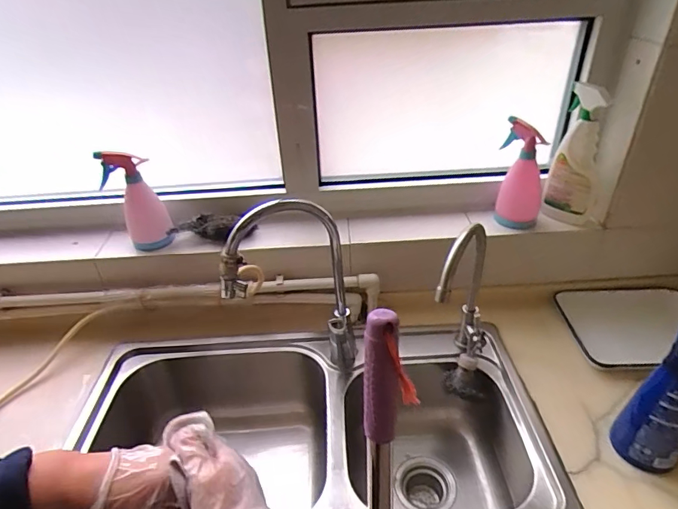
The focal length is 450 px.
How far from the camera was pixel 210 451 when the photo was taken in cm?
44.2

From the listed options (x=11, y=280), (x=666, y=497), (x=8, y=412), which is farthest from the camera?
(x=11, y=280)

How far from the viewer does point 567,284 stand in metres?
0.95

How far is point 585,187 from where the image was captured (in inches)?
33.83

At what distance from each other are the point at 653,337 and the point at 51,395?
1089 mm

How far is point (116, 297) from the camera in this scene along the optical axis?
35.15 inches

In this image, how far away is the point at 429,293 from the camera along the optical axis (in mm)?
944

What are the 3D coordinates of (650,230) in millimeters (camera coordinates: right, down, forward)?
(630, -48, 912)

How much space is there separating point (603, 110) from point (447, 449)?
674 millimetres

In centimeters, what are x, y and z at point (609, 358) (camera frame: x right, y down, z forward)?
(48.2, 18.6, 80.3)

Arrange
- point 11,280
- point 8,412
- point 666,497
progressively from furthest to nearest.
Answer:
1. point 11,280
2. point 8,412
3. point 666,497

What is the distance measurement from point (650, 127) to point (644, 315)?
346 millimetres

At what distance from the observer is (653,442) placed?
2.065 feet

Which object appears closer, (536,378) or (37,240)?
(536,378)

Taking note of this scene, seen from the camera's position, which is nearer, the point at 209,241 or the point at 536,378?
the point at 536,378

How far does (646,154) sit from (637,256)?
0.24 m

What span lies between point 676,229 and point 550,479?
57.7cm

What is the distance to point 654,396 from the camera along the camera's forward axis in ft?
2.00

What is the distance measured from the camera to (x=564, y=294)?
3.067ft

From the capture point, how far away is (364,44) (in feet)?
2.70

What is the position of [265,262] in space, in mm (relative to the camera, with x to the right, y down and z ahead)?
(-145, 16, 892)

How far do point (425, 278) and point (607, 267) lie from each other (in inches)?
15.72
